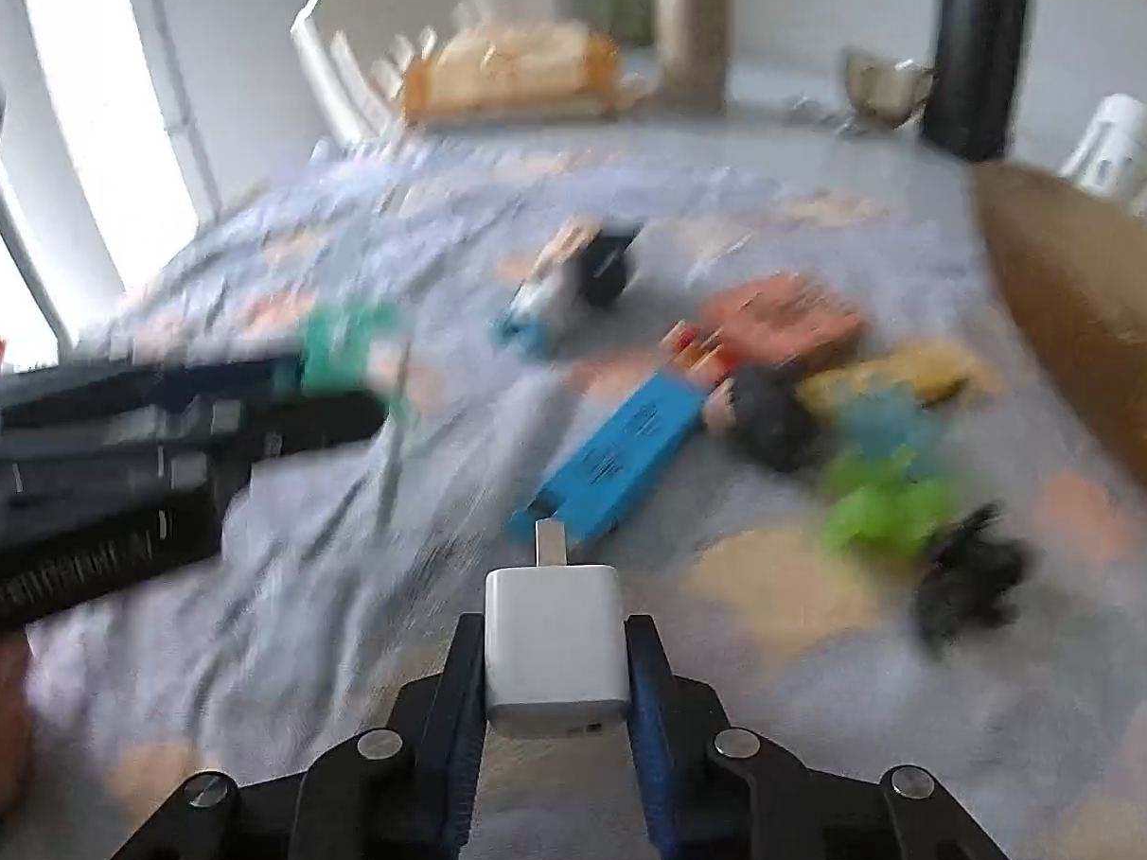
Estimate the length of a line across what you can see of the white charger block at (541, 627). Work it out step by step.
Physical size ≈ 2.6 cm
Edges: (485, 630), (624, 623)
Size in the image = √((624 - 485)² + (630 - 623)²) = 139 px
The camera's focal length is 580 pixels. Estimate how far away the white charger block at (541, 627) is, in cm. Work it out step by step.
Distance = focal length · physical size / size in the image = 580 · 2.6 / 139 = 10.8 cm
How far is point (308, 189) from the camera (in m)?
0.38
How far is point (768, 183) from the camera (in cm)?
32.8
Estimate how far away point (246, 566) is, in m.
0.17
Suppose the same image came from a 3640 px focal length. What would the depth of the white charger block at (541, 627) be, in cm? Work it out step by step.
Distance = focal length · physical size / size in the image = 3640 · 2.6 / 139 = 68.1 cm
